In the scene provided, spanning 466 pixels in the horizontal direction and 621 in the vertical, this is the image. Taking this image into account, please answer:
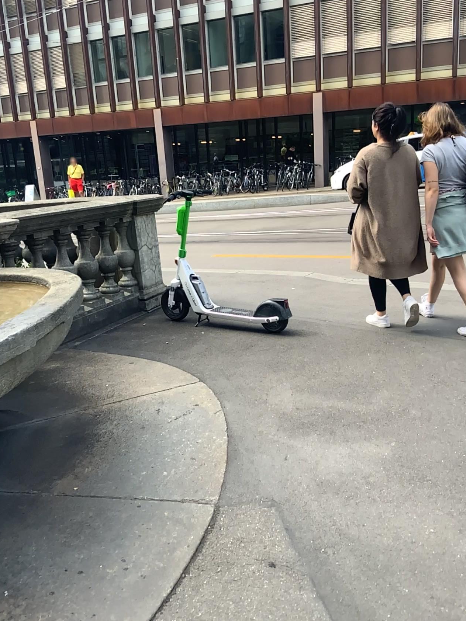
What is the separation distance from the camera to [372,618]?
6.01ft

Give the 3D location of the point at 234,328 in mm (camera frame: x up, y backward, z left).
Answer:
(-141, -4731, -9)

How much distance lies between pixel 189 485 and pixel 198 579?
1.91 feet

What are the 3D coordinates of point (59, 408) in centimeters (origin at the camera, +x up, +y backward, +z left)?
(-57, -345, 100)

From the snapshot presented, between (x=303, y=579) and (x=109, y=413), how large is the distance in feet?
5.45

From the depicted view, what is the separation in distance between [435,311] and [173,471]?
9.30ft

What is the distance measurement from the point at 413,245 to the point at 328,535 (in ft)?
8.80

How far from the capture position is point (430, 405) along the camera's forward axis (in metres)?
3.17

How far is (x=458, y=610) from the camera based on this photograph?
6.02 ft

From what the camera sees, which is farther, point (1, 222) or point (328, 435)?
point (1, 222)

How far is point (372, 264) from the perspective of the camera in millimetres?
4437

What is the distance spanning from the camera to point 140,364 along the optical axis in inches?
161

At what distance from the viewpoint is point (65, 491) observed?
2596 millimetres

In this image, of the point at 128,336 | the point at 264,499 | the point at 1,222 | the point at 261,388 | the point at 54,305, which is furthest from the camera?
the point at 128,336

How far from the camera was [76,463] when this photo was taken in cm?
282

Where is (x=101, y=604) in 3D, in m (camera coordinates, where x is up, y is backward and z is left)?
(-0.96, -1.95, 0.43)

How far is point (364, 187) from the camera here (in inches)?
168

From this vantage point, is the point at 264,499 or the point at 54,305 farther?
the point at 54,305

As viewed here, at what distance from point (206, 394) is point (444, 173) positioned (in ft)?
7.74

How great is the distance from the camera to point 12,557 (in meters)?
2.20

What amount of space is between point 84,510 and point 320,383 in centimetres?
165

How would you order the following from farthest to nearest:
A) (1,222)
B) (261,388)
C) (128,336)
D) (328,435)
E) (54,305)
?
(128,336) → (1,222) → (261,388) → (328,435) → (54,305)
